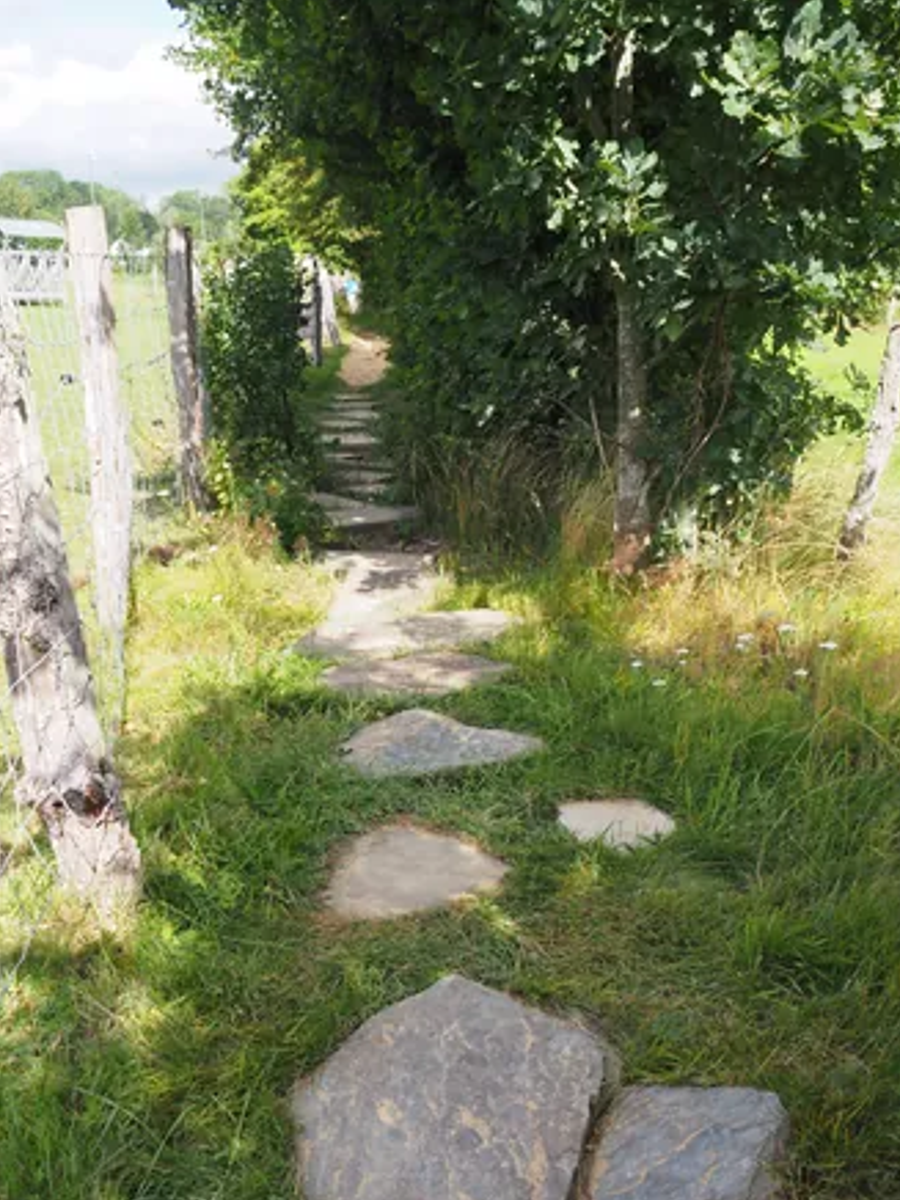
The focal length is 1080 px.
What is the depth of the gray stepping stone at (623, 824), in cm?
347.3
